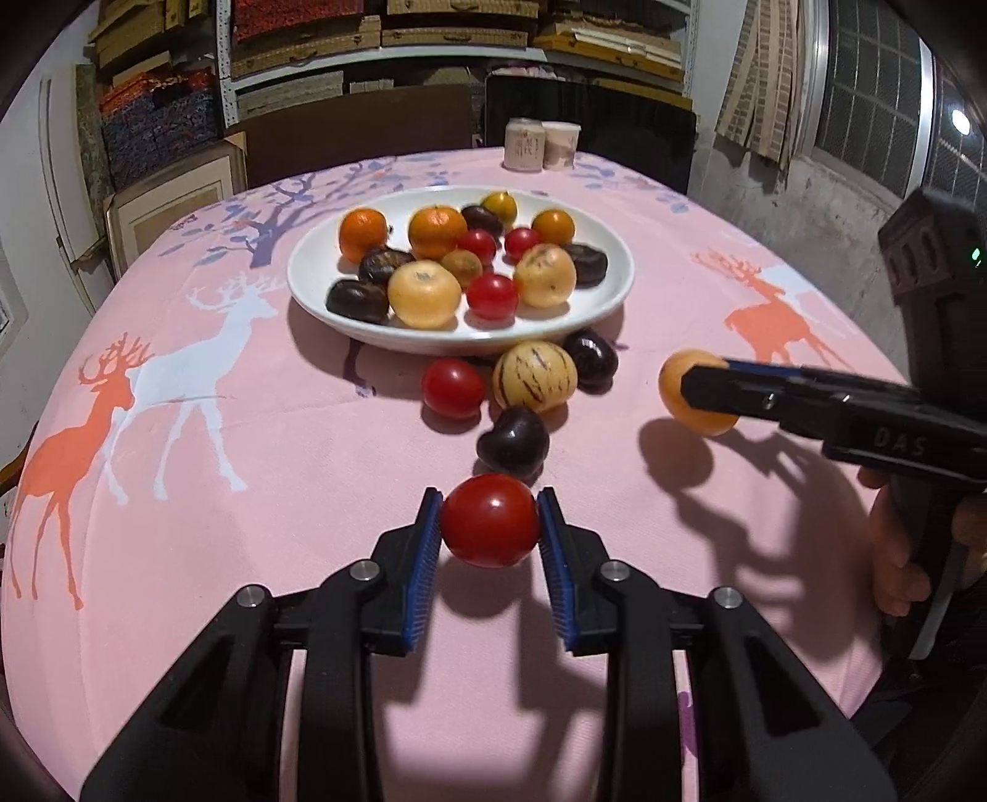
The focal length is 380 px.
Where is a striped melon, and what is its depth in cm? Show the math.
Position in the image: (534, 377)
Edges: (492, 370), (577, 382)
Size in the image = √((577 - 492)² + (382 - 370)²) = 86 px
Real size ≈ 4.1 cm
Depth = focal length · real size / size in the image = 380 · 4.1 / 86 = 18.1 cm
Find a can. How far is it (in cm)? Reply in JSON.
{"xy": [525, 145], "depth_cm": 50.1}
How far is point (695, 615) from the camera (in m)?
0.064
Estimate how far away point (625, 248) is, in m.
0.261
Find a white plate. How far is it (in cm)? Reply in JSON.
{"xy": [608, 263], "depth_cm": 26.9}
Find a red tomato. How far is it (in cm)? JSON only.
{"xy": [491, 525], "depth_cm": 10.4}
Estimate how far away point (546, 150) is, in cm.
53.4
